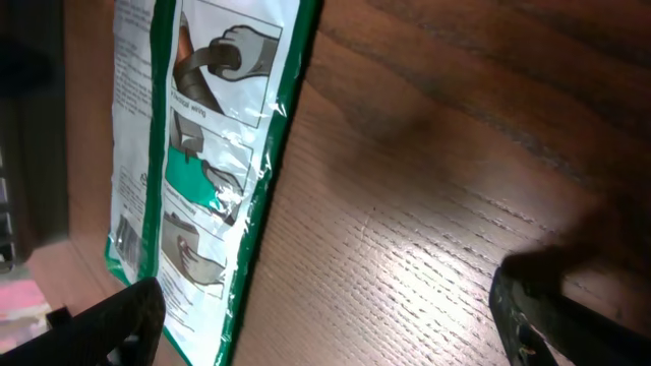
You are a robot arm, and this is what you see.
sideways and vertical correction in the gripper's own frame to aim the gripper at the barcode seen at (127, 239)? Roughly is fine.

13 centimeters to the left and 6 centimeters down

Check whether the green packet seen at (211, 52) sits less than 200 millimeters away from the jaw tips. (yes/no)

yes

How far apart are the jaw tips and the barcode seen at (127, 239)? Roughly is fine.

18 centimeters

